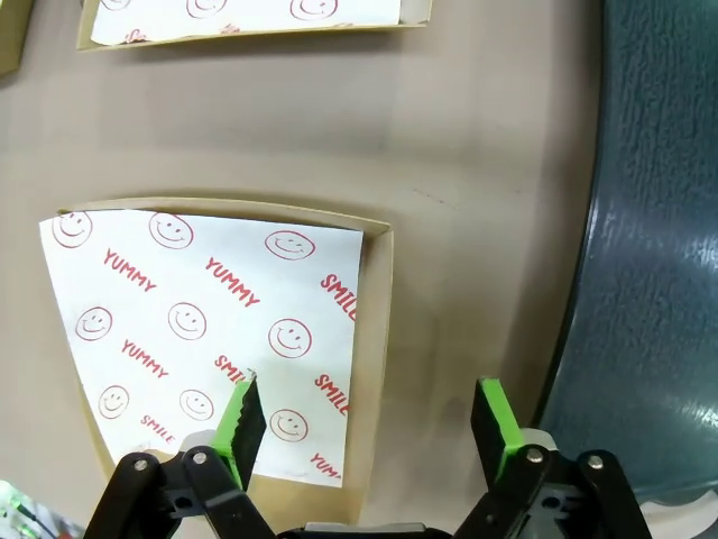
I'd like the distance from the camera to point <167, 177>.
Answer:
0.153 m
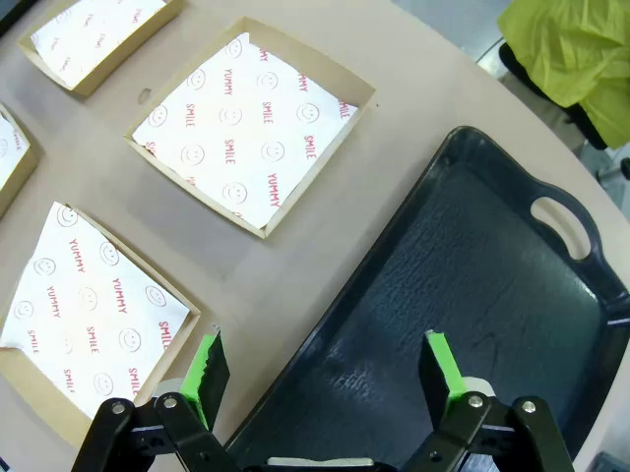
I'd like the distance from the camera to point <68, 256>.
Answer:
0.215 m
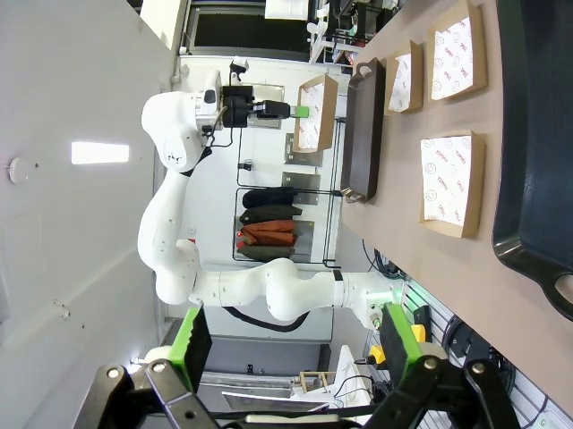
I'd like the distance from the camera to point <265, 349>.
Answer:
4.538 m
